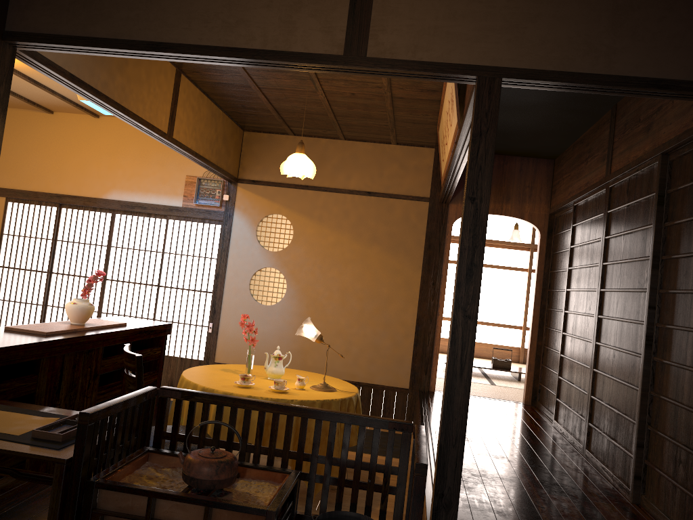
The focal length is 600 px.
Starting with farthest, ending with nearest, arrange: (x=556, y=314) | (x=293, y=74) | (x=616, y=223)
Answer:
(x=556, y=314), (x=293, y=74), (x=616, y=223)

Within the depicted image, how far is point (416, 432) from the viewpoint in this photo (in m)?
2.33

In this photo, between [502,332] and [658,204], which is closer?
[658,204]

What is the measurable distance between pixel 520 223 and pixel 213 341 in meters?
10.2

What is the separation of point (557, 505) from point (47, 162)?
21.1 feet

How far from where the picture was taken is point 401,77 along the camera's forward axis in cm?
274

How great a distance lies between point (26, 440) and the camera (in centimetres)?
219

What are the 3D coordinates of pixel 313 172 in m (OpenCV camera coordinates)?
(-0.36, -0.75, 6.44)

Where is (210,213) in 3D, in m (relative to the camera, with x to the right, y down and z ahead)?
(-1.52, -0.33, 6.73)

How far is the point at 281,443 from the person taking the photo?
12.6 feet

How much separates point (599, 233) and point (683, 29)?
2.26 metres

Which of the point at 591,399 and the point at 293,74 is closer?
the point at 591,399

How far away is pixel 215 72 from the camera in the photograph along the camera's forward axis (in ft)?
15.9

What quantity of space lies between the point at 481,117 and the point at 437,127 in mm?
3064

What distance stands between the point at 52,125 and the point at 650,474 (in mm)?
6866

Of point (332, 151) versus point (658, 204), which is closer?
point (658, 204)

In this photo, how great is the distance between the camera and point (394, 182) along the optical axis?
6.54 metres

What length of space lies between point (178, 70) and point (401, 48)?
278 cm

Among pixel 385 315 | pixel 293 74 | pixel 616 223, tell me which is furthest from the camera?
pixel 385 315

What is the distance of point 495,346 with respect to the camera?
34.1ft

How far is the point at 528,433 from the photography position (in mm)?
4853

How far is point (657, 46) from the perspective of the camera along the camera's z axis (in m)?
2.54

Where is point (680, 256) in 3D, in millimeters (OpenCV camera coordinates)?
(1785, 77, 3206)
